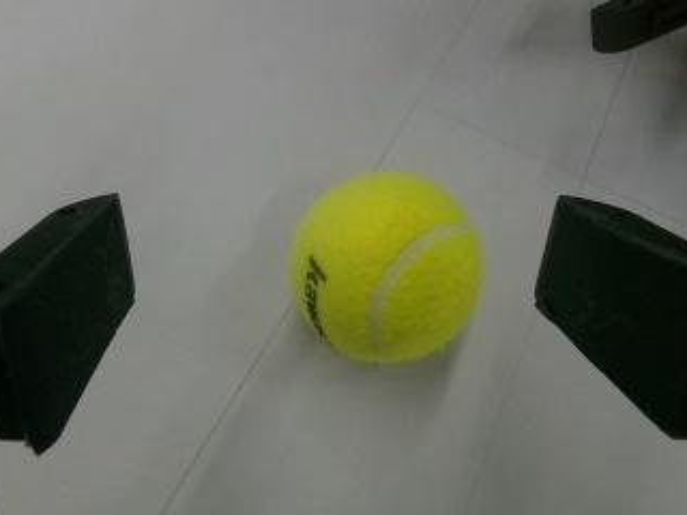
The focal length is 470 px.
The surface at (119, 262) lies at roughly 84 millimetres from the camera.
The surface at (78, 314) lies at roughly 72 millimetres from the camera.
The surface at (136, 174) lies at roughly 209 millimetres from the camera.
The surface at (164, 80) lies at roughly 238 millimetres from the camera.
